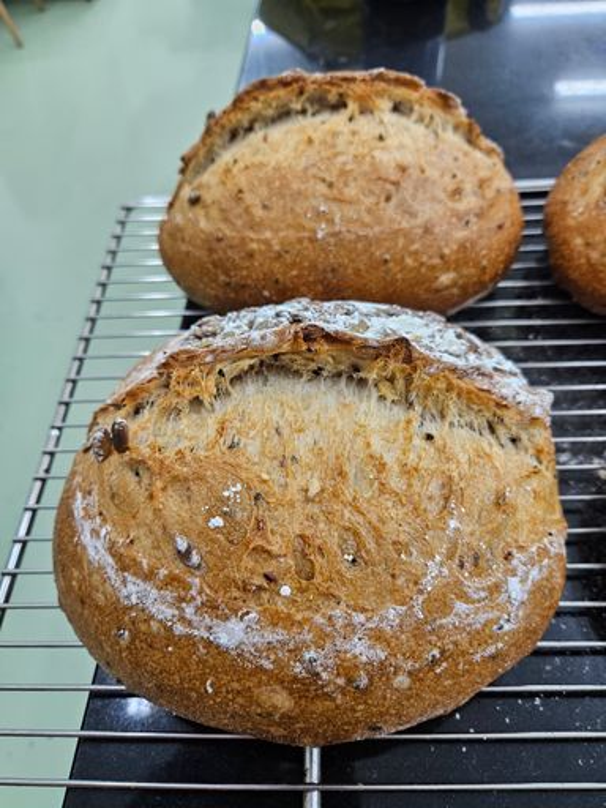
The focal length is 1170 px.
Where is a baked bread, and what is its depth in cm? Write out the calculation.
Position in the image: (314, 523)
Opposite edges: (59, 561), (556, 485)
Size in the image = √((556 − 59)² + (561 − 485)²) = 503 px
True size ≈ 21.0 cm
Distance = focal length × true size ÷ size in the image = 1170 × 21.0 ÷ 503 = 48.8 cm
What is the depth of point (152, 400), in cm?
52.5
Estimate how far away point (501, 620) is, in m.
0.483
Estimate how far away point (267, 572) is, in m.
0.475
